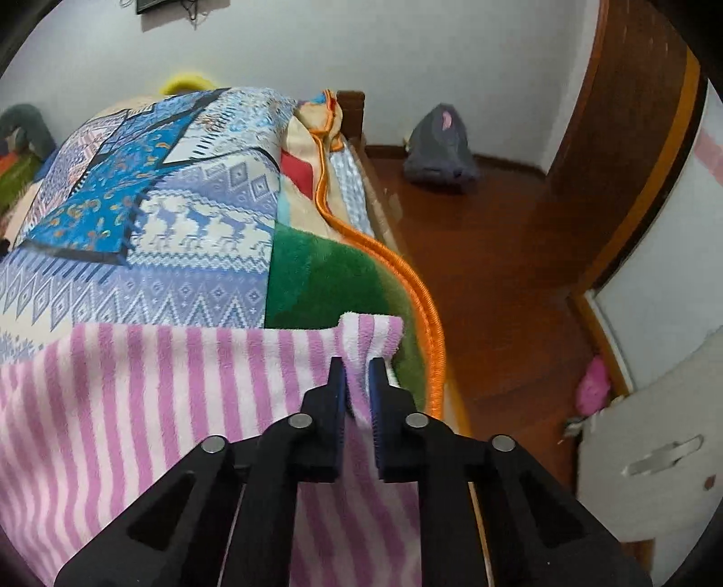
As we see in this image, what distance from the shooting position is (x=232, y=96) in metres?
0.295

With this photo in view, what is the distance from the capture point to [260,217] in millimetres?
159

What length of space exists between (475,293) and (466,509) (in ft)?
2.811

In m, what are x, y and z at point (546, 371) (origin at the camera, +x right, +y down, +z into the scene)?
(0.575, 0.209, 0.659)

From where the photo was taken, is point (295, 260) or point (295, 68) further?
point (295, 68)

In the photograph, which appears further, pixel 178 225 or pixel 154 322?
pixel 178 225

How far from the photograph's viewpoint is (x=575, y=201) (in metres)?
1.192

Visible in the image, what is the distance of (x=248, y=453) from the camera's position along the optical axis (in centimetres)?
6.6

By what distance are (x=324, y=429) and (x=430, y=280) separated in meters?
0.808

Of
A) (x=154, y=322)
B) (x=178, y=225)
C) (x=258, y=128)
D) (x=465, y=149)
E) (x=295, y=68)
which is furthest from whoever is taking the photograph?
(x=465, y=149)

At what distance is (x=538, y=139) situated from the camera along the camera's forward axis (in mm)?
1288

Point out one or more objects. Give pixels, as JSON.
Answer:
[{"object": "striped pants", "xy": [149, 384]}]

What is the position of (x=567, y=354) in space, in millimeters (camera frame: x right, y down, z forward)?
(695, 174, 690)

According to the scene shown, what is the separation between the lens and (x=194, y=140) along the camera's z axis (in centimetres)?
22.0

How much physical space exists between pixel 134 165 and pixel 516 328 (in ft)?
3.087

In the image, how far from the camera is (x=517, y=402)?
1.994 ft

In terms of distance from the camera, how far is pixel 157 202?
5.64 inches

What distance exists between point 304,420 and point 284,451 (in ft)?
0.045
